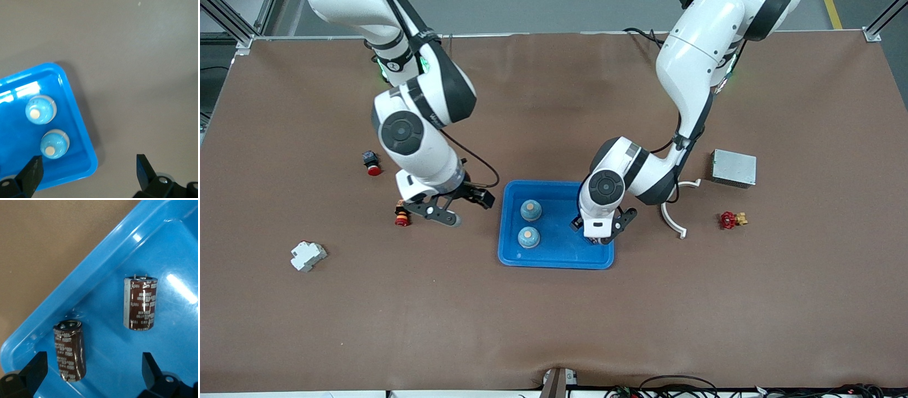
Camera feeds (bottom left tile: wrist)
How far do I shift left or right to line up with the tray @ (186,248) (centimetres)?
right 8.6
